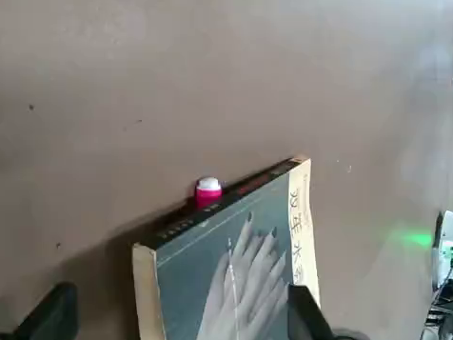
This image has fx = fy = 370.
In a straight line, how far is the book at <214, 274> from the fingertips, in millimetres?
48 millimetres
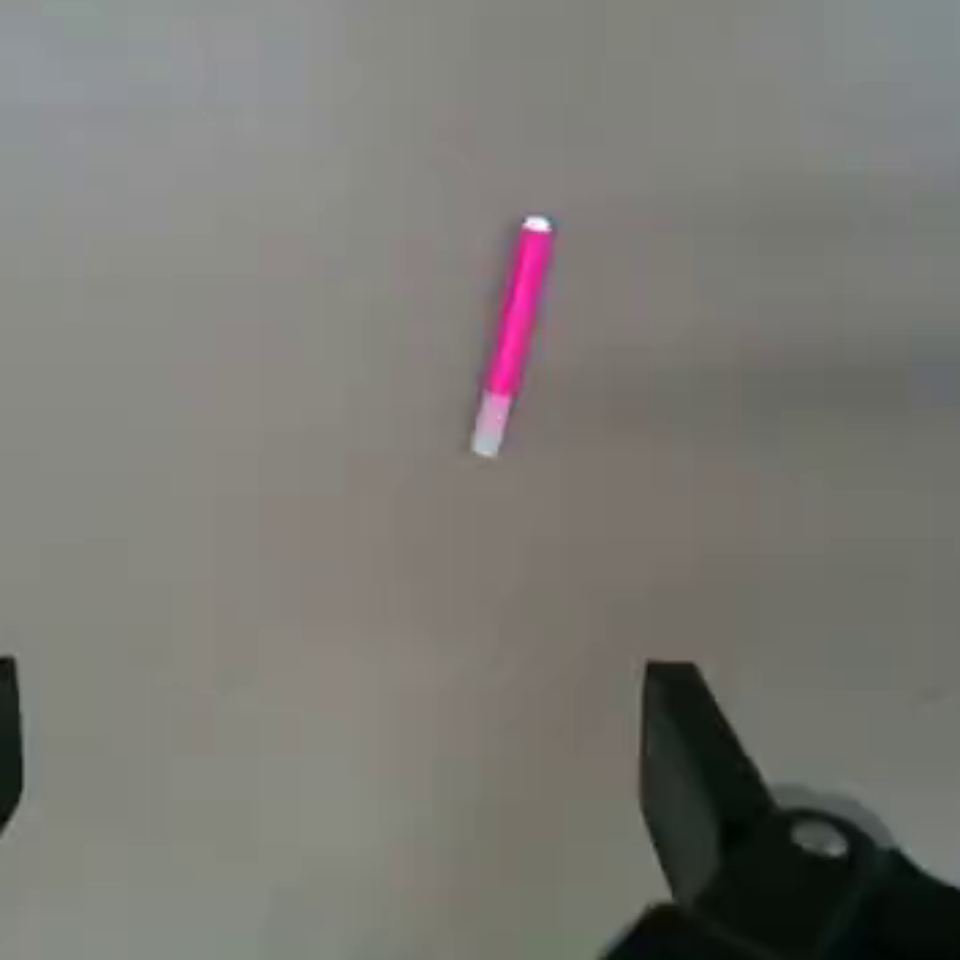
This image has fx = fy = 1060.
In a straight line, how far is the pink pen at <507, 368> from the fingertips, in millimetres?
417 millimetres
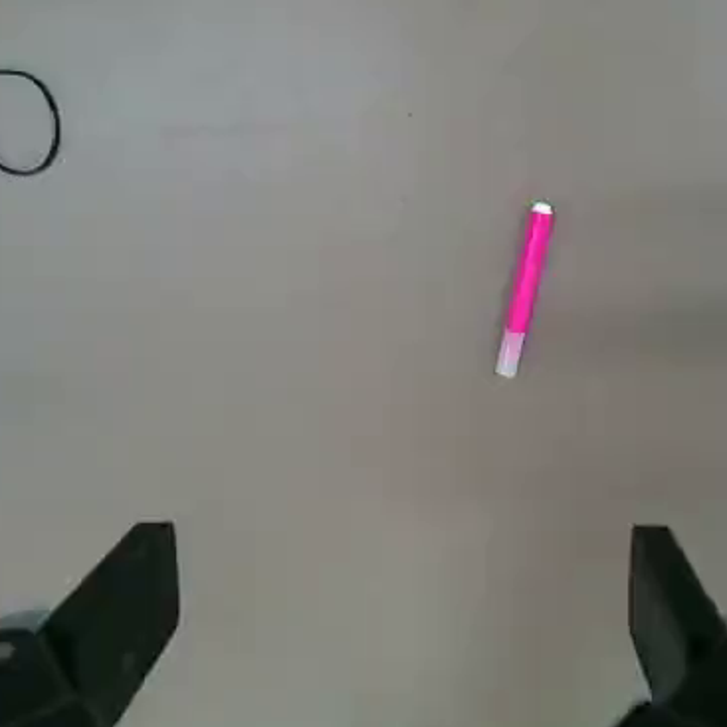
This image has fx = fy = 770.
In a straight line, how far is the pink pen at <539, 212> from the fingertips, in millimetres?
419 millimetres
